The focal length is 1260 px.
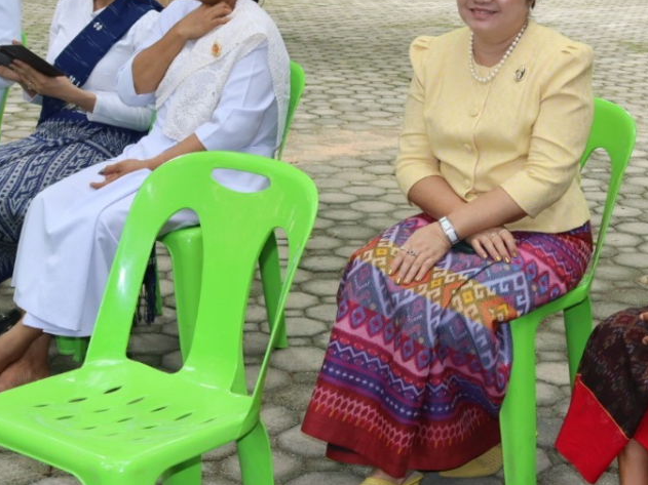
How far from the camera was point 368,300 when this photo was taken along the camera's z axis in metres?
3.12

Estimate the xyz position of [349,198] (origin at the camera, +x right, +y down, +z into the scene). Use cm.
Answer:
(13, -21, 612)

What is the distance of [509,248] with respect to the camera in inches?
123

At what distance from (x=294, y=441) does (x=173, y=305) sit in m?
1.19

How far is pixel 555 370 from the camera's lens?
4087 mm

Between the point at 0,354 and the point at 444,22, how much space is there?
1079cm

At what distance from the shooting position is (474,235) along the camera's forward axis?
3.17m

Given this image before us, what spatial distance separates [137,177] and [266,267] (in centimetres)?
51

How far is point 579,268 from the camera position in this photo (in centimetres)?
324

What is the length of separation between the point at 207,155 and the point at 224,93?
3.06 feet

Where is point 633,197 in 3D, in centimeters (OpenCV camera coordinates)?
(154, -22, 616)

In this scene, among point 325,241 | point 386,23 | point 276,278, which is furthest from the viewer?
point 386,23

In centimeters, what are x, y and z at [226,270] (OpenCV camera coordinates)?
(-21, 6, 278)

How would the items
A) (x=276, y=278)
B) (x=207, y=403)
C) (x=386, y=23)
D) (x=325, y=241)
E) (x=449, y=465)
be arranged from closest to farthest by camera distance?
(x=207, y=403)
(x=449, y=465)
(x=276, y=278)
(x=325, y=241)
(x=386, y=23)

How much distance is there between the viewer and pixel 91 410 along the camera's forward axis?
2.63 metres

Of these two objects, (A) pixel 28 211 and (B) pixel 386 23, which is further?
(B) pixel 386 23

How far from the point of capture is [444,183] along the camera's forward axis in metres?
3.33

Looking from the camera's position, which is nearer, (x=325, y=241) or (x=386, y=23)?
(x=325, y=241)

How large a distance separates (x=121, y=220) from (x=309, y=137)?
4053 millimetres

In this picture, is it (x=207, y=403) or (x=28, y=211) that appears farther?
(x=28, y=211)

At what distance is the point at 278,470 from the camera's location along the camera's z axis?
134 inches

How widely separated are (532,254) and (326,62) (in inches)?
305

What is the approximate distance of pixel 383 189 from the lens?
6.30 metres
